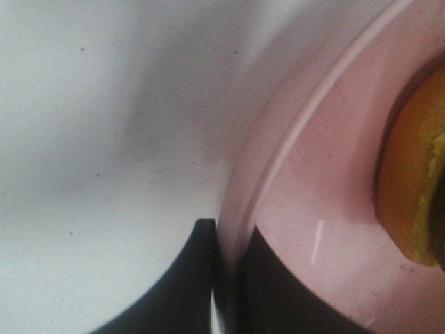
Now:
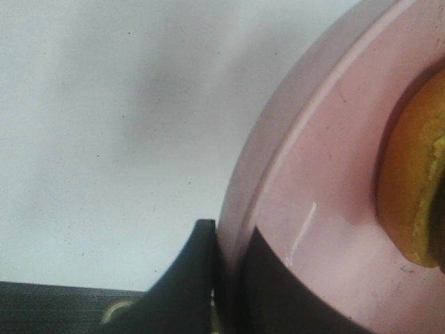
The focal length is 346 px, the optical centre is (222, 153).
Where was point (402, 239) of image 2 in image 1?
moved
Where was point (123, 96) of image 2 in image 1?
[88, 147]
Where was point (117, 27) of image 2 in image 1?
[55, 44]
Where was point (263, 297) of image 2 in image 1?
on the gripper
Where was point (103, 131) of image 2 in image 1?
[68, 201]
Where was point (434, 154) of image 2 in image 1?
moved
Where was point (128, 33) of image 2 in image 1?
[78, 51]
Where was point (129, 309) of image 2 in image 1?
on the gripper
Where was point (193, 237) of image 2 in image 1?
on the gripper
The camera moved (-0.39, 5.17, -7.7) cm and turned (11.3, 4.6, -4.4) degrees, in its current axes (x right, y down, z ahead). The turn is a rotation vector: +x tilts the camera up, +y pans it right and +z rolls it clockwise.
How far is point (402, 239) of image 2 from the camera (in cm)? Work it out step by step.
In image 1: it moved, so can't triangulate
Depth by eye ≈ 13.4 cm
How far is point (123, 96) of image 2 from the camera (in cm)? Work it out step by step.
In image 1: (88, 147)
Lens distortion: small
Without the rotation = (88, 147) rotated by (-11.3, -4.6, 4.4) degrees = (51, 205)
Parallax in y = 205 − 96 = 109 px
Pixels from centre = 205 − 153 = 52 px
Depth = (focal length × move down − pixels from centre × move ahead) ÷ parallax = (346 × 5.17 − 52 × (-7.7)) ÷ 109 = (1788.82 − (-400.4)) ÷ 109 = 2189.22 ÷ 109 = 20.1 cm
